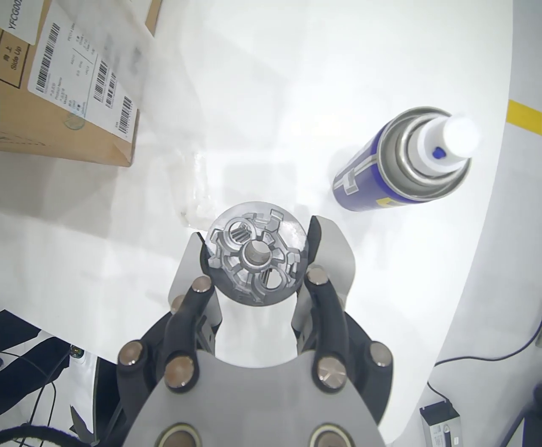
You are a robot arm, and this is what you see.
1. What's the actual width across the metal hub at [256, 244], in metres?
About 0.05 m
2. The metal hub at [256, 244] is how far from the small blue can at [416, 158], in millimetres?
About 80 mm
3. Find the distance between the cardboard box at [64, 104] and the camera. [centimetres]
About 14 cm
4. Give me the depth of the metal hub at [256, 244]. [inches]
About 4 in
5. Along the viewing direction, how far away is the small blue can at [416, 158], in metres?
About 0.08 m
